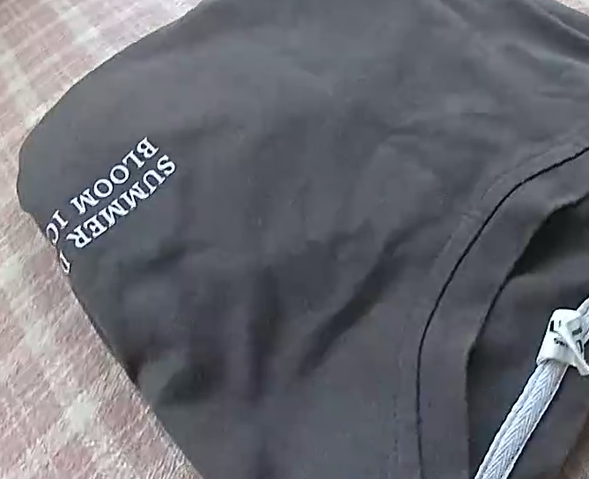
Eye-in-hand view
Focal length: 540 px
What's the camera's distance to the dark grey T-shirt @ (360, 171)? Answer in a sentence.
Answer:
The depth is 18.8 centimeters.
how about point (17, 351), is it farther than 30 centimeters from the camera
Answer:
no
What distance is point (547, 230) from the camera at? Tell me briefly.
Answer:
Roughly 17.2 centimeters from the viewpoint.
Say which is nearer to the lens: point (13, 74) or point (423, 46). Answer in a sentence.
Answer:
The closer one is point (423, 46).
